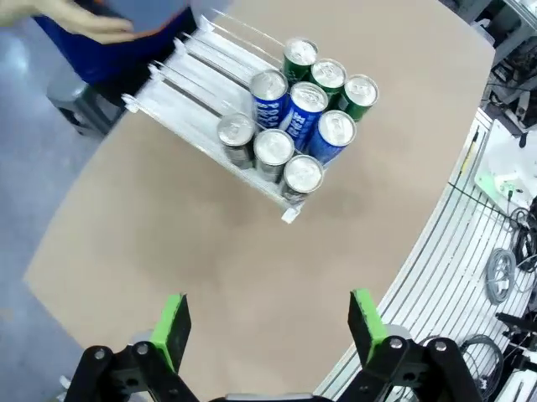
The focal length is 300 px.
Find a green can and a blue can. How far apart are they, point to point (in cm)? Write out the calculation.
Green can: pixel (300, 52), depth ≈ 40.5 cm
Blue can: pixel (308, 100), depth ≈ 39.1 cm
Gap across the image ≈ 8.4 cm
Depth gap = 40.5 - 39.1 = 1.4 cm
Total distance = √(gap across the image² + depth gap²) = √(8.4² + 1.4²) = 8.5 cm
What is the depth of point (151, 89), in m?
0.527
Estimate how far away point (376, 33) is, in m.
0.578
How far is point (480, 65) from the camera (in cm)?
59.1
